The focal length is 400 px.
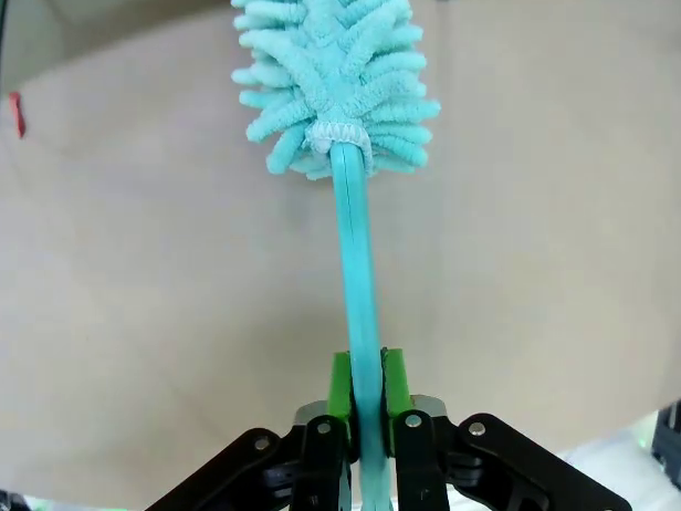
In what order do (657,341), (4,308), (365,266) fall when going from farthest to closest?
(657,341) > (4,308) > (365,266)

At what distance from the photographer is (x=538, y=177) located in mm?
273

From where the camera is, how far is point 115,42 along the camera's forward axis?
24.5 centimetres

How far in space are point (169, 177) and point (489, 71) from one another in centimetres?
24.3

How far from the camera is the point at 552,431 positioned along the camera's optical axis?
0.30m

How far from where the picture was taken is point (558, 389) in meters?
0.30

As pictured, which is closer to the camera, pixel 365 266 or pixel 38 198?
pixel 365 266

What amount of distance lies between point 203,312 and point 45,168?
17.8 centimetres

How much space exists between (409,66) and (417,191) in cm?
15.9

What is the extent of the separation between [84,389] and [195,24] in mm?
307

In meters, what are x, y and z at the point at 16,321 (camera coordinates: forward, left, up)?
(0.270, 0.289, -0.058)

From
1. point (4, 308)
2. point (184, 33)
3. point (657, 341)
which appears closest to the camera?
point (184, 33)

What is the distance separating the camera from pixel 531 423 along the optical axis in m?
0.30

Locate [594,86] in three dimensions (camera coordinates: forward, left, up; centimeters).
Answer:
(26.4, -21.0, 14.0)

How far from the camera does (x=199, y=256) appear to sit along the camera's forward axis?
0.27m

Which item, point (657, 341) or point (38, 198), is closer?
point (38, 198)

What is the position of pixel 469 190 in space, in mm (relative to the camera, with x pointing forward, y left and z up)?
(272, -91, 46)

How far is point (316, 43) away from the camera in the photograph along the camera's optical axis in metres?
0.11

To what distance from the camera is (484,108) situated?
0.868 feet

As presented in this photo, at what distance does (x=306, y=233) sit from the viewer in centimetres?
27.2

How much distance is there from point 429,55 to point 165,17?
19.9 centimetres

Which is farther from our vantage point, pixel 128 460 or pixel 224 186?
pixel 128 460

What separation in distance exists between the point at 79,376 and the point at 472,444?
0.32m
